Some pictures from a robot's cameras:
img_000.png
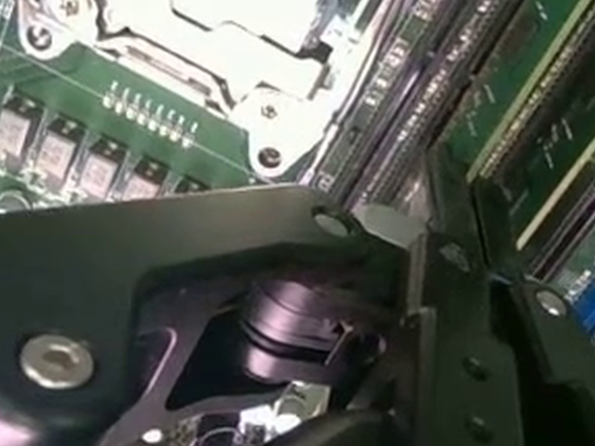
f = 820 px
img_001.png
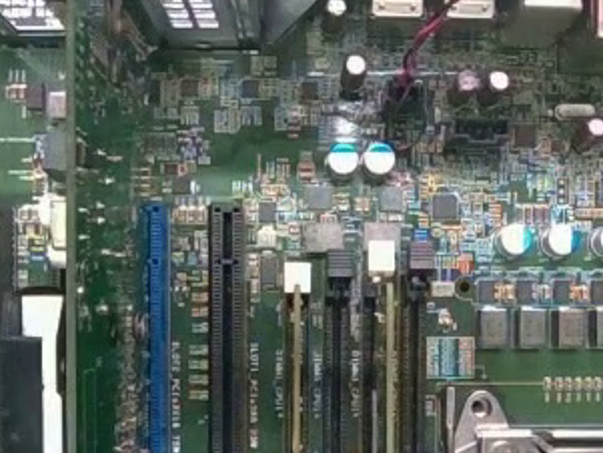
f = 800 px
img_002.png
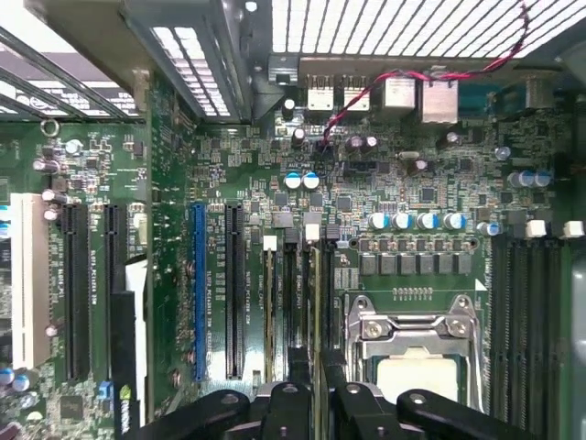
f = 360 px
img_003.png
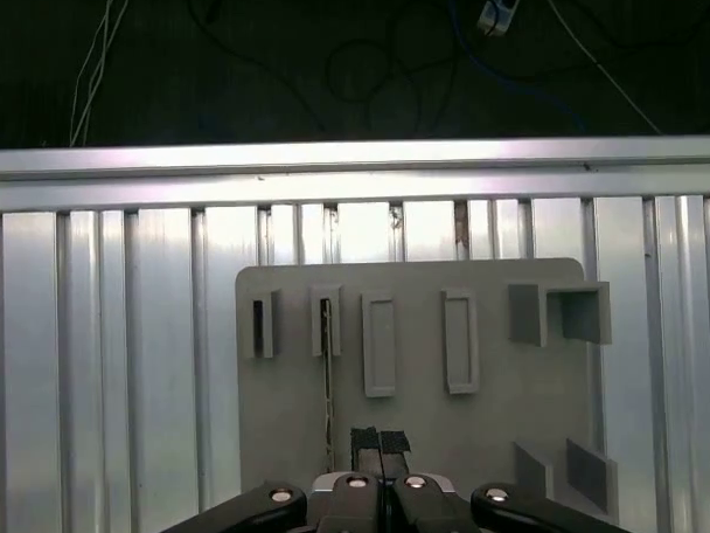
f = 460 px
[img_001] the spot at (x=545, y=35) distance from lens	0.208 m
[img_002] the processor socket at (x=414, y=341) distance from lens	0.191 m
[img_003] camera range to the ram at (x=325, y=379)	0.267 m
